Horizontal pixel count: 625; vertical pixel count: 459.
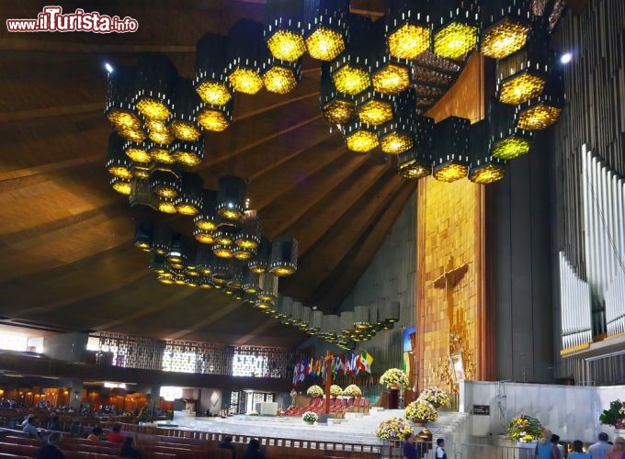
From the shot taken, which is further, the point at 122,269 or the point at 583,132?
the point at 122,269

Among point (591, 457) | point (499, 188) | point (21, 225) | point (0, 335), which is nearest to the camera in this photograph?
point (591, 457)

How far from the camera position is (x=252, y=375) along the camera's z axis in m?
40.7

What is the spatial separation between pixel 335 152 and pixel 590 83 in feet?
30.7

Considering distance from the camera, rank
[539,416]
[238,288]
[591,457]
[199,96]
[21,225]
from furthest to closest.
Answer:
[238,288]
[21,225]
[539,416]
[199,96]
[591,457]

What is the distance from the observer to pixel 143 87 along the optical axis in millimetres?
10453

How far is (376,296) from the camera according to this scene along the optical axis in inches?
1254

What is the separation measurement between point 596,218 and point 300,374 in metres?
31.1

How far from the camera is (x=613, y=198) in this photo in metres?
10.1

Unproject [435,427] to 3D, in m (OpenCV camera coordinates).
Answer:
(2.53, 4.08, 12.57)

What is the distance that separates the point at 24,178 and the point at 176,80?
913 centimetres

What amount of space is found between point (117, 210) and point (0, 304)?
29.1ft

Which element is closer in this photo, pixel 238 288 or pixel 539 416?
pixel 539 416

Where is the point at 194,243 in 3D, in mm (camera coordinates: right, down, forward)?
(-4136, 499, 21344)

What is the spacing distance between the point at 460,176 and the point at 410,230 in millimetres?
16622

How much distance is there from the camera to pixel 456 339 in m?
16.7

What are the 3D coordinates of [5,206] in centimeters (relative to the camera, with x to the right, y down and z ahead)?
(-919, -70, 1828)

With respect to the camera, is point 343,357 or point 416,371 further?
point 343,357

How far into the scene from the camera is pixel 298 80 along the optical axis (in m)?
9.84

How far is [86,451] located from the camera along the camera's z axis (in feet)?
31.9

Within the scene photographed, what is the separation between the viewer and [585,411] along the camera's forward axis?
11906mm

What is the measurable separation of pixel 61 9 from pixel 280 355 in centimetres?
3318

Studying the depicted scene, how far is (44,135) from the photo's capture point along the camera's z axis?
1566 cm
